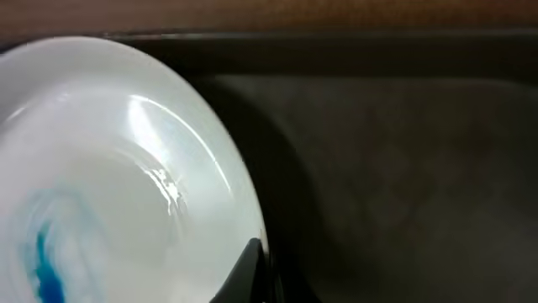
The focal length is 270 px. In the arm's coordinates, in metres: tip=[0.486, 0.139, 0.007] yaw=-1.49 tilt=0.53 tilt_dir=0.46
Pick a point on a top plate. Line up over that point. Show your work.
Top plate: at (131, 221)
Where the gripper would land: (272, 241)
Gap right in the picture ≈ -0.064 m
Gap up in the picture ≈ 0.004 m
Picture right, in the arm's axes = (cos(yaw), sin(yaw)) = (cos(-1.49), sin(-1.49)) = (0.081, -0.997)
Picture up, in the arm's axes = (-sin(yaw), cos(yaw)) = (0.997, 0.081)
Move = gap right · picture right + gap up · picture up = -0.064 · (0.081, -0.997) + 0.004 · (0.997, 0.081) = (-0.001, 0.064) m
New position = tip + move = (0.486, 0.139) + (-0.001, 0.064) = (0.485, 0.203) m
Distance to move = √((-0.001)² + 0.064²) = 0.064 m
Lined up before moving (within 0.02 m)? 0.064 ≥ 0.02, so no
